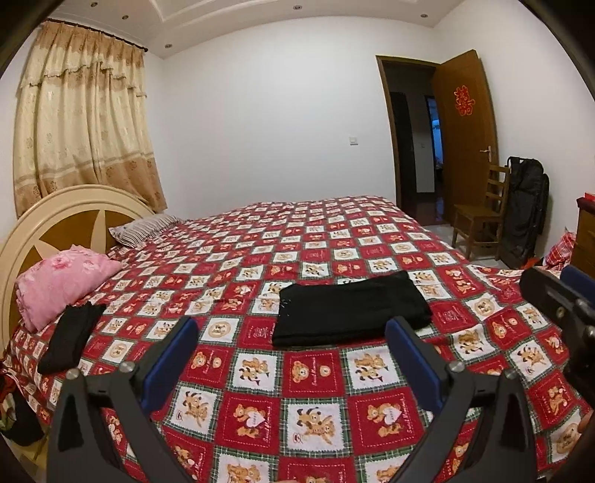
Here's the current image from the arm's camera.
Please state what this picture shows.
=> The picture shows a bedroom with a large bed under a patterned cover, viewed from a camera with gripper jaws visible at the lower edge.
The red patchwork bedspread near (297,390) and the wooden chair near (480,215): distance, in m? Number only.
=> 2.05
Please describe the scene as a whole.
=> A bed with a red and white patterned cover fills much of a white-walled bedroom, with folded black cloths and pillows lying on it. A curtain hangs at the left, while an open door, a chair and a black bag stand towards the right. Dark gripper parts with blue pads extend into the foreground.
Depth estimate for the striped pillow near (144,228), please. Answer in m. Number only.
=> 1.40
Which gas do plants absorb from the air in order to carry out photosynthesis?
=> Plants absorb carbon dioxide.
Can you see whether the spot at (457,182) or the red patchwork bedspread near (297,390) is farther from the camera?
=> spot at (457,182)
From the camera's viewpoint, is the wooden chair near (480,215) closer in than the spot at (348,147)?
=> Yes.
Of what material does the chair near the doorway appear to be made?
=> It appears to be made of wood.
